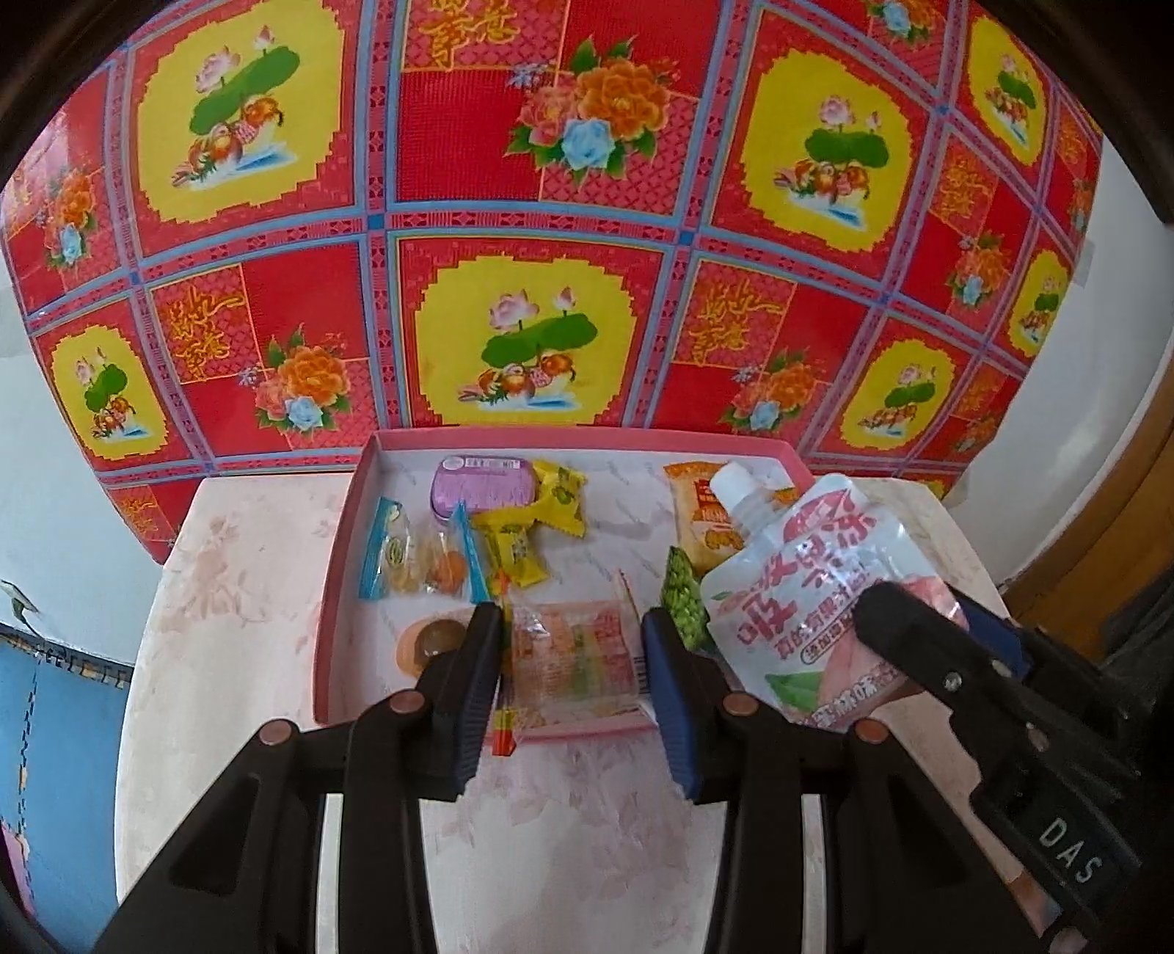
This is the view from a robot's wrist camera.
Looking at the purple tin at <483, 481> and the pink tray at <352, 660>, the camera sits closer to the pink tray.
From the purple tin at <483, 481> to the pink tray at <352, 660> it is 4.7 inches.
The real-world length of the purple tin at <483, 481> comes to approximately 2.3 inches.
